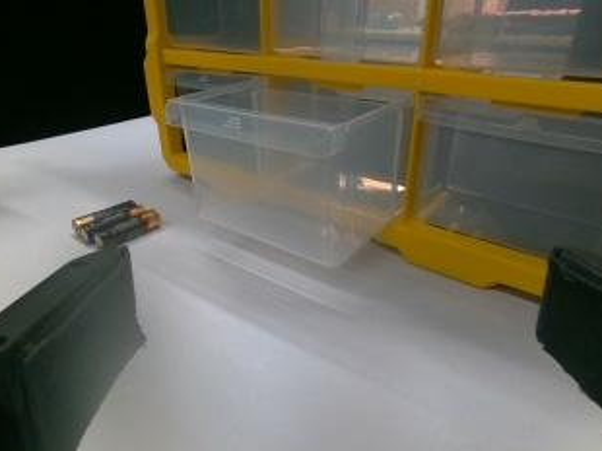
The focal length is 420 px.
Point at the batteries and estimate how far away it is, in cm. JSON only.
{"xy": [117, 222], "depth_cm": 30.9}
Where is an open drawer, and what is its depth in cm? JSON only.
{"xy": [294, 164], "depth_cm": 21.6}
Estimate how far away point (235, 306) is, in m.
0.241
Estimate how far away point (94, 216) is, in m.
0.315
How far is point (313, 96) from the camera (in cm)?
28.2
